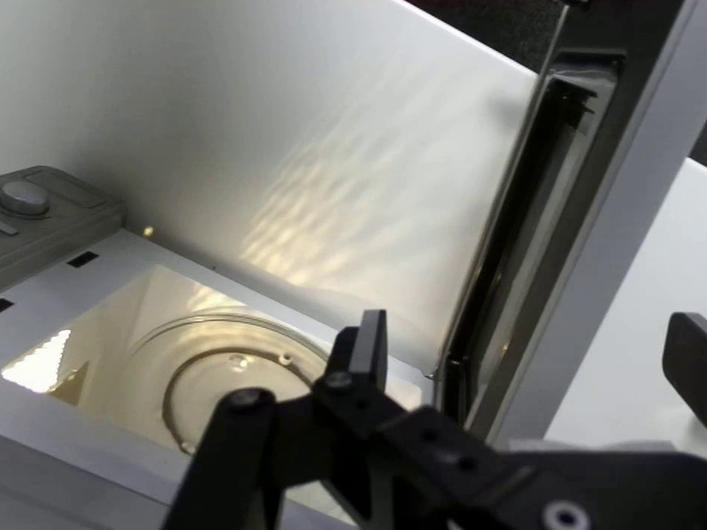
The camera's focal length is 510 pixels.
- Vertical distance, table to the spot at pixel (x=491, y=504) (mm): 408
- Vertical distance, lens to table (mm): 463
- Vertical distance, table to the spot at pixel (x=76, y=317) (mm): 147
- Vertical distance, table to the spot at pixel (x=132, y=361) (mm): 53
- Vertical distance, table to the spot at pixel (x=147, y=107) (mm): 0
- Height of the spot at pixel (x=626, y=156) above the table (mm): 269
